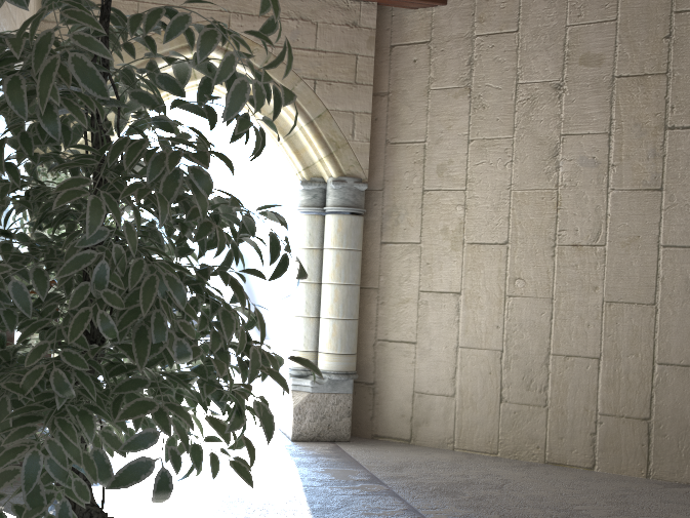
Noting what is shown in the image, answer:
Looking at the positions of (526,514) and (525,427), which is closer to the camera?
(526,514)

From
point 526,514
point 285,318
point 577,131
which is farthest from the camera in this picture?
point 285,318

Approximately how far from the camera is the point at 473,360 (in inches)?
231

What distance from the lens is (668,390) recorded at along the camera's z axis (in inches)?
205

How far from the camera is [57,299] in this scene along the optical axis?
1459 mm

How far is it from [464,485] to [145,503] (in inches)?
67.4

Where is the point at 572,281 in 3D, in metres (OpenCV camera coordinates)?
(1.39, 0.14, 5.56)

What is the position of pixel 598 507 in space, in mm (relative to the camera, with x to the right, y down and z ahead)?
(1248, 1222, 4400)

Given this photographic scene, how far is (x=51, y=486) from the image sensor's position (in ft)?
4.66

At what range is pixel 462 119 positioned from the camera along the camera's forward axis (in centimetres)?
602

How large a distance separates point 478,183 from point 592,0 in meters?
1.28

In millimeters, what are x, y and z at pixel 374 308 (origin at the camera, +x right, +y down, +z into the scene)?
(206, 342, 6280)

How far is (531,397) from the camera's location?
18.5 feet

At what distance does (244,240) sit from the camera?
5.45ft

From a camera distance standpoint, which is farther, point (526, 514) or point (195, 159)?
point (526, 514)

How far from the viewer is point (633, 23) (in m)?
5.48

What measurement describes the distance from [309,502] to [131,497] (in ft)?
3.03

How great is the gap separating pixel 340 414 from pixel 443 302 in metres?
1.01

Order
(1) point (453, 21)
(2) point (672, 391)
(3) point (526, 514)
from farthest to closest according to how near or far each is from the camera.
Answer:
1. (1) point (453, 21)
2. (2) point (672, 391)
3. (3) point (526, 514)

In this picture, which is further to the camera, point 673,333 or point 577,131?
point 577,131

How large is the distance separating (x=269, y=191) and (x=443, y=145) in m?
2.21

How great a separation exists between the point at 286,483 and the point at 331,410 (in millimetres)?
1429

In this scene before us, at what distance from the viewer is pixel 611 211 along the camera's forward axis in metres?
5.46
